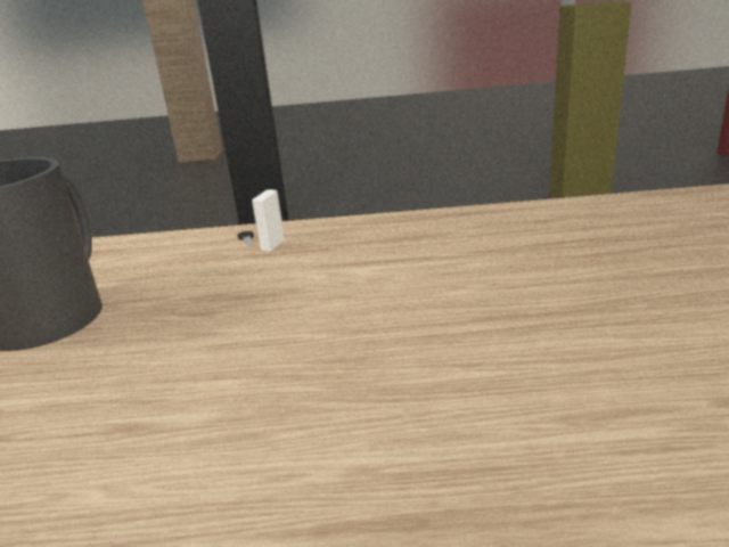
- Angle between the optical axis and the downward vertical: 64 degrees
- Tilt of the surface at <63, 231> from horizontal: 90 degrees
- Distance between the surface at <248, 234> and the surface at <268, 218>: 6 cm
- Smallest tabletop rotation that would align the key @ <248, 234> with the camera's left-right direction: 64 degrees
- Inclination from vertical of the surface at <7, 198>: 0 degrees
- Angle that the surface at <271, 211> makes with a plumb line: 0 degrees
